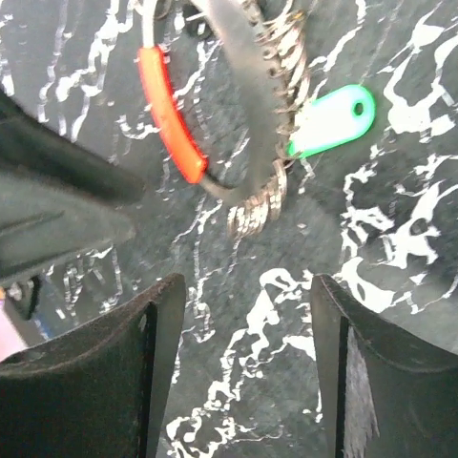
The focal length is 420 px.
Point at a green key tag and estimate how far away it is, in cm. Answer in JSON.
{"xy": [341, 114], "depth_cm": 17.6}
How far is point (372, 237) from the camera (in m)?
0.186
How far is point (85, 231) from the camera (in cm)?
20.0
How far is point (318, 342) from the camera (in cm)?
11.7
